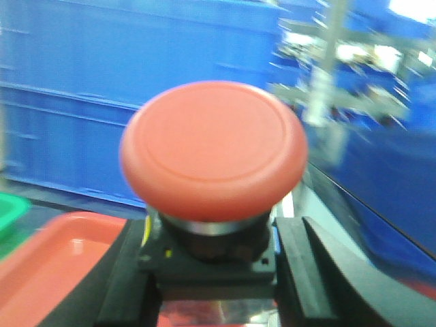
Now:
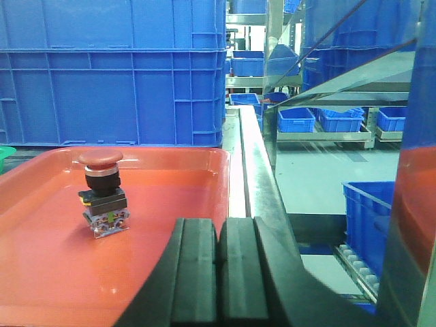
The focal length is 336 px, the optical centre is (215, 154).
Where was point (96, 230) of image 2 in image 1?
out of view
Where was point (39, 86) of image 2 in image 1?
[63, 130]
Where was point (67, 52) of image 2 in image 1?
[96, 102]
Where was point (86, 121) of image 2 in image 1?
[106, 172]
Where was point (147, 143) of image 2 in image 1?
hidden
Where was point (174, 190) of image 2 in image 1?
hidden
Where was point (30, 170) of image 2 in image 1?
[37, 250]
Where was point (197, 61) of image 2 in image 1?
hidden
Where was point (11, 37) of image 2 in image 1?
[40, 77]
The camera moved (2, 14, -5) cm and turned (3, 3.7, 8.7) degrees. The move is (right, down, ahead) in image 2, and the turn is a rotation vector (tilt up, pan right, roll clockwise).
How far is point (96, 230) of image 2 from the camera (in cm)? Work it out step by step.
In image 1: out of view, so can't triangulate
Depth by eye ≈ 30.3 cm
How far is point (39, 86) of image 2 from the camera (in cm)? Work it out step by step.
In image 1: (63, 130)
Lens distortion: small
With the camera's turn undone = (63, 130) rotated by (-3, -3.7, -8.7) degrees = (36, 173)
Parallax in y = 173 - 86 = 87 px
Pixels from centre = 173 - 154 = 19 px
Depth = (focal length × move down - pixels from centre × move ahead) / parallax = (336 × 14 - 19 × (-5)) / 87 = (4704 - (-95)) / 87 = 4799 / 87 = 55.2 cm
